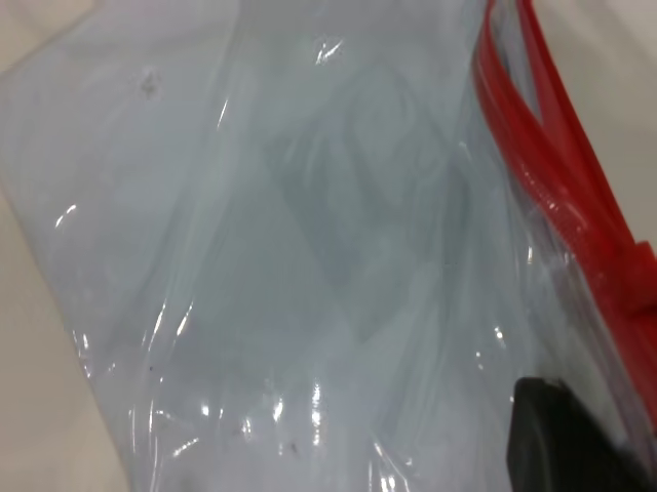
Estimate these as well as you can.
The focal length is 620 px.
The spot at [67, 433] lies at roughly 27 cm from the camera.
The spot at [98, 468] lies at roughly 27 cm from the camera.
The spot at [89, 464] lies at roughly 27 cm from the camera.
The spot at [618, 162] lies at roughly 24 cm from the camera.
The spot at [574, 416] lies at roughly 10 cm from the camera.
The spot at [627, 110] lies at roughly 25 cm from the camera.
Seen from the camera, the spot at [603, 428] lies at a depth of 10 cm.
